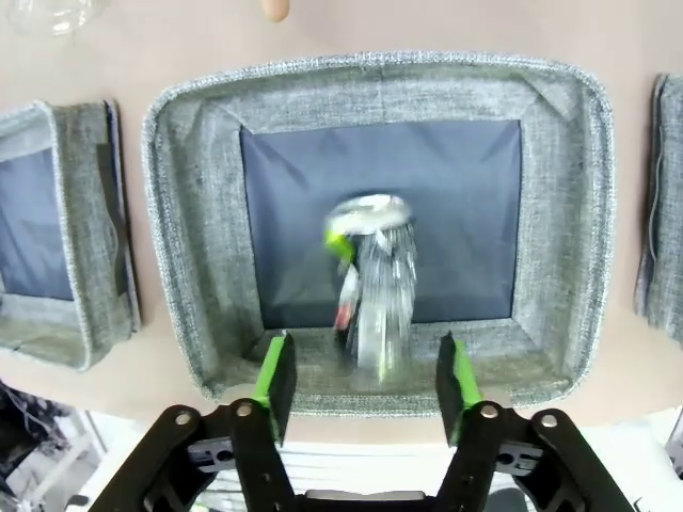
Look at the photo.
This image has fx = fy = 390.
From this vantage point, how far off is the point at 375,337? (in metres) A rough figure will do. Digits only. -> 0.28
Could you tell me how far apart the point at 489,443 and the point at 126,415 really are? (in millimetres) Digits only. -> 440
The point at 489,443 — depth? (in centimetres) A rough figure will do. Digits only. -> 9
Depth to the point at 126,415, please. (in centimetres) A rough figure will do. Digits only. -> 38
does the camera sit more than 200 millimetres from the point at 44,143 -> Yes.
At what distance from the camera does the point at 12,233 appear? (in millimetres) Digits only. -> 328
